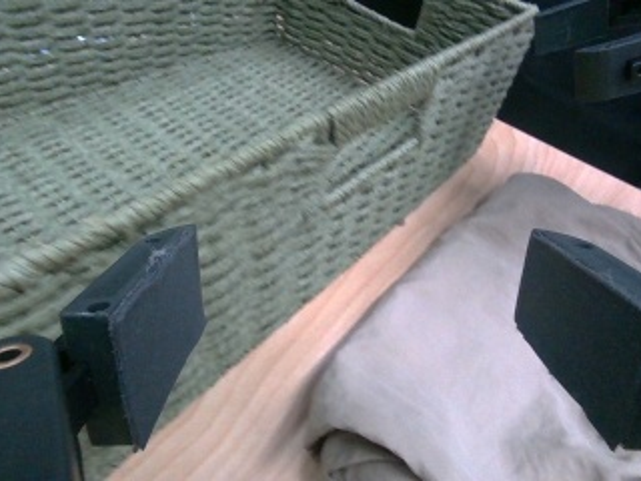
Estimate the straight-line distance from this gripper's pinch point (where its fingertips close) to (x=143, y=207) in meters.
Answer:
0.059

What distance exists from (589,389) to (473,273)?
0.620 feet

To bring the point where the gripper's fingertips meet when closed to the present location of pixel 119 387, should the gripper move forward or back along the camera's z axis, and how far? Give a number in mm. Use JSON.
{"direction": "back", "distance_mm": 46}

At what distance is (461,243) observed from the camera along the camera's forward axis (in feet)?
0.916

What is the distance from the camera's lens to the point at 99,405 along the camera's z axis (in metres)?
0.069

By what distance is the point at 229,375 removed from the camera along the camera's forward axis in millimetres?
213

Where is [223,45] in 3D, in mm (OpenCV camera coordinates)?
(-95, -192, 426)

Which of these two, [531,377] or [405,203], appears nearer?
[531,377]

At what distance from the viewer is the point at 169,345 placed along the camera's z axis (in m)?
0.084

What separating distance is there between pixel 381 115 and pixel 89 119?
0.247m

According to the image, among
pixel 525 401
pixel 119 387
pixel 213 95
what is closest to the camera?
pixel 119 387

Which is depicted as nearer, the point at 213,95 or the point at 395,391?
the point at 395,391

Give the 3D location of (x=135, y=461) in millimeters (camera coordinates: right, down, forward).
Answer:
(-78, 93, 181)

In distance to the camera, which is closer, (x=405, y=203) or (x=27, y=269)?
(x=27, y=269)

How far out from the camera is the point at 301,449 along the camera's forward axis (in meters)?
0.195

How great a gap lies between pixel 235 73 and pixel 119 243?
33.6 centimetres

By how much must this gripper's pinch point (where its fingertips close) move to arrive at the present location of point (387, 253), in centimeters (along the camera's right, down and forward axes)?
(3.4, 0.1, 17.1)

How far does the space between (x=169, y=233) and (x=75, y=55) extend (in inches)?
12.10

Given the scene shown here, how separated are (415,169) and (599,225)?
0.129m

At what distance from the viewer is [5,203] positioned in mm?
262

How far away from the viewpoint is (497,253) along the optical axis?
0.912 ft

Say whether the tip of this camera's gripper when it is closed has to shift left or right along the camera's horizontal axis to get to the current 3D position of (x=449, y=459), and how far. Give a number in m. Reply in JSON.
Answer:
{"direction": "right", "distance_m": 0.039}

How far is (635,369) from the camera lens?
6.8cm

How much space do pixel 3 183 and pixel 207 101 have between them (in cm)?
16.5

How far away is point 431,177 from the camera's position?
1.008 ft

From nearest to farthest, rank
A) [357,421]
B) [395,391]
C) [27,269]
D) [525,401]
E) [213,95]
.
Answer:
1. [27,269]
2. [357,421]
3. [395,391]
4. [525,401]
5. [213,95]

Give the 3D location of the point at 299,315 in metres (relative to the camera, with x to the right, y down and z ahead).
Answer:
(-0.012, 0.042, 0.243)
